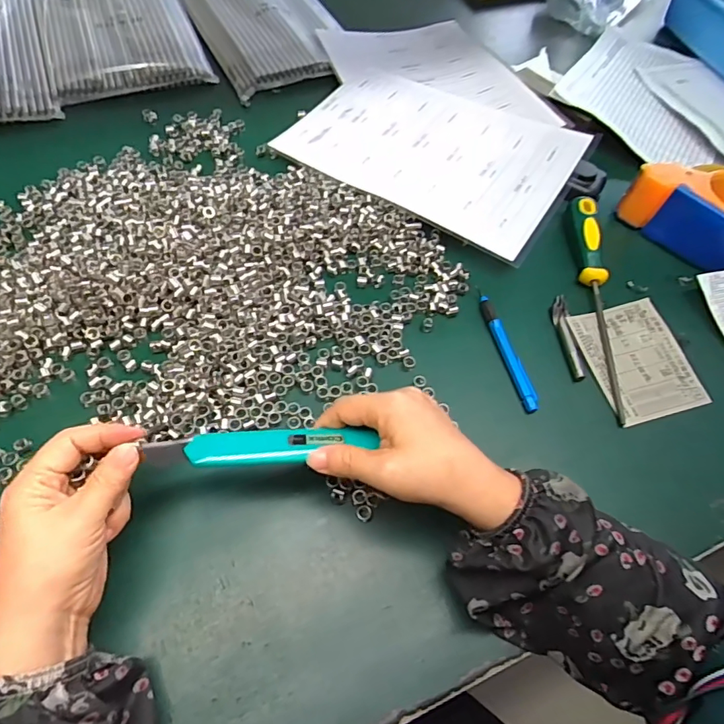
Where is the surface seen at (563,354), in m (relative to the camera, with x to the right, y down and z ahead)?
(0.182, -0.007, 0.439)

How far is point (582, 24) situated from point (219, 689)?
3.177 ft

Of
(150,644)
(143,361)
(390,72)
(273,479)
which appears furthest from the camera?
(390,72)

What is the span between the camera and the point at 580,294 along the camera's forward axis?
47.7 centimetres

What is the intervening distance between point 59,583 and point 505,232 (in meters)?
0.45

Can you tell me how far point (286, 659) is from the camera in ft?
1.01

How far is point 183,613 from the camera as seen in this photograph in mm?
318

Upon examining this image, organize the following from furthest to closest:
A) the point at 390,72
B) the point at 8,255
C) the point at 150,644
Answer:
1. the point at 390,72
2. the point at 8,255
3. the point at 150,644

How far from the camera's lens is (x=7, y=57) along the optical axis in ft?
1.91

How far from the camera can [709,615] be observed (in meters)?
0.27

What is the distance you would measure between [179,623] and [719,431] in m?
0.44

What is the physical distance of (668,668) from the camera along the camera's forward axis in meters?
0.27

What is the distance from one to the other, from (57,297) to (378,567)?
33.8 cm

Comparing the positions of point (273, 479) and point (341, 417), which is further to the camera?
point (273, 479)

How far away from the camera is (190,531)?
0.34 metres

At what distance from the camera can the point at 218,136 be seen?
1.825 feet

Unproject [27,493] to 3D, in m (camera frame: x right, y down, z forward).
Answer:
(-0.181, 0.071, 0.264)

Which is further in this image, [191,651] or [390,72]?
[390,72]

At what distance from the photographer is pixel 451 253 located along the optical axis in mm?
484

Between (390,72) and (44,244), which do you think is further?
(390,72)

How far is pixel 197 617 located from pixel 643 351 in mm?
422

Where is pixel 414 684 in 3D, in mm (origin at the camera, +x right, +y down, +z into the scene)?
(33, 203, 306)

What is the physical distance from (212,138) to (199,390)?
32.7cm
